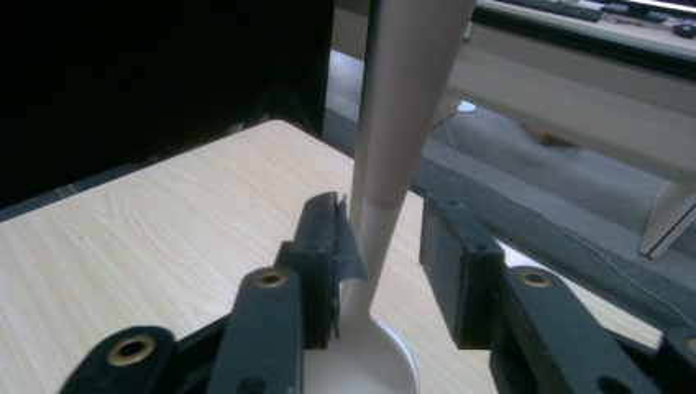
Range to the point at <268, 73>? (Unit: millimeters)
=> It's about 1355 millimeters away.
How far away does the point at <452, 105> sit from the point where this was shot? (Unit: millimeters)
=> Close to 2200 millimeters.
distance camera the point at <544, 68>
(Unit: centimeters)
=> Close to 139.1 centimeters.
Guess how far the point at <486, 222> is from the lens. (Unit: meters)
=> It's 1.555 meters away.
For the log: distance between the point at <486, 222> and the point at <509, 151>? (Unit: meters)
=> Roughly 0.650 meters in a straight line.
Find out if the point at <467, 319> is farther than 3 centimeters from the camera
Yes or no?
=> yes
